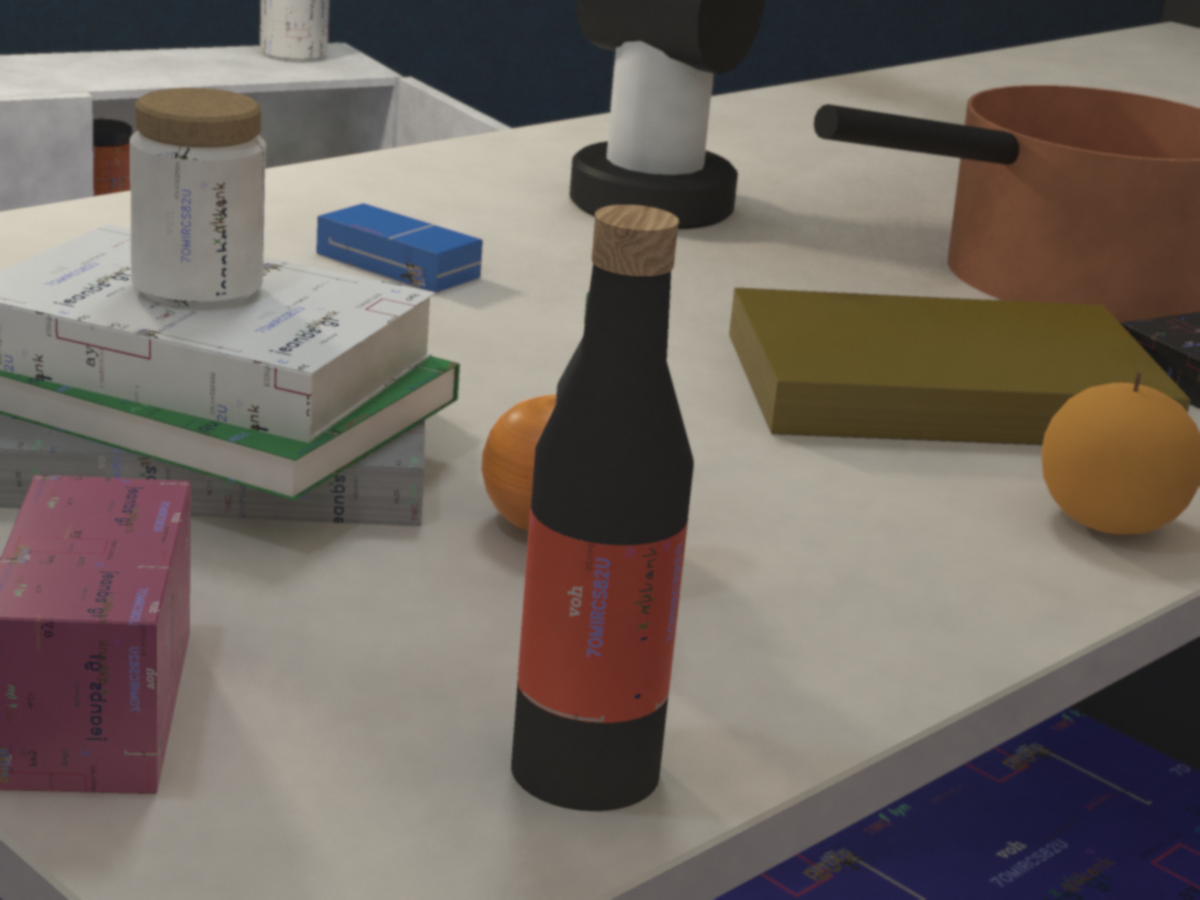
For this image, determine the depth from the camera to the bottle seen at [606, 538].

Looks like 76.5 centimeters.

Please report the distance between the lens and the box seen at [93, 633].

Roughly 76.7 centimeters from the viewpoint.

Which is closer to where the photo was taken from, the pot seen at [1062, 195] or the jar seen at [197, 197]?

The nearer one is the jar.

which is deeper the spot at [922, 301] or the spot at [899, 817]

The spot at [899, 817].

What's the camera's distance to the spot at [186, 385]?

99.9 centimeters, roughly.

